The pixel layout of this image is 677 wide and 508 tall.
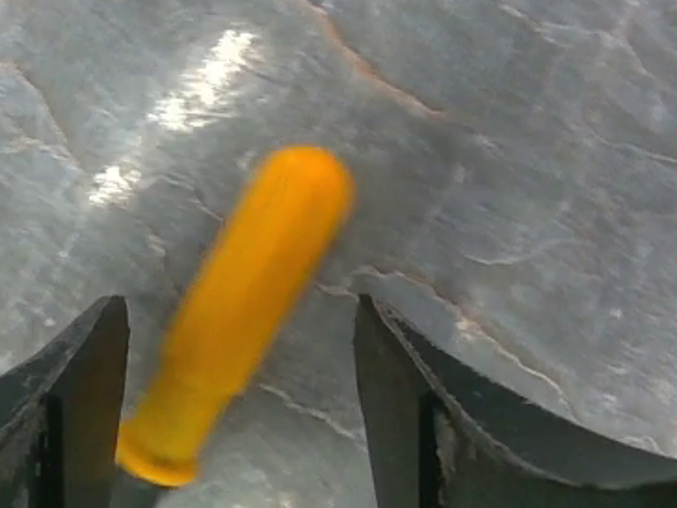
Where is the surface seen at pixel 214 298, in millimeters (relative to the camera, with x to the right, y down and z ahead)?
(-25, 9, 146)

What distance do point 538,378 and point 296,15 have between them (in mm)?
90

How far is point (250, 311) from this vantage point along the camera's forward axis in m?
0.146

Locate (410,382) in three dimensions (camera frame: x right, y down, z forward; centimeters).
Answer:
(1.0, 1.9, 10.8)

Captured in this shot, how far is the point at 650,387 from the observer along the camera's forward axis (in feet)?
0.518

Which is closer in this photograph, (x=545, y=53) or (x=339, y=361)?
(x=339, y=361)

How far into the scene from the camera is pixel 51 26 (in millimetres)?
145

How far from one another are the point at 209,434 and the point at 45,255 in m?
0.053

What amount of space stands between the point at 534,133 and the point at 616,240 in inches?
1.08

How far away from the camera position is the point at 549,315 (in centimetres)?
15.5

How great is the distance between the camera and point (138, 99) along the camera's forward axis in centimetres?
14.8

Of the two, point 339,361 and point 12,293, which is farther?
point 12,293

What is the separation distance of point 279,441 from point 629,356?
7.5cm

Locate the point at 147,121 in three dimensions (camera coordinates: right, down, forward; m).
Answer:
(-0.040, -0.028, 0.149)

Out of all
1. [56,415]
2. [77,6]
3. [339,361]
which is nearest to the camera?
[56,415]

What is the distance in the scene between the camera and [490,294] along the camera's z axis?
155 millimetres

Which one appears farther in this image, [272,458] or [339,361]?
[272,458]

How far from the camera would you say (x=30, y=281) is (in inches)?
6.04

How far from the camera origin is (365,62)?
147mm

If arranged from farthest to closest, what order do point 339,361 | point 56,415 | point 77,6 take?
point 77,6 > point 339,361 > point 56,415

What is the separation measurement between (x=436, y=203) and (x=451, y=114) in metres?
0.018

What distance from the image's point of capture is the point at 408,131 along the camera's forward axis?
14.9 cm

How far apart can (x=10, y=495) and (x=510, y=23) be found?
0.410 ft
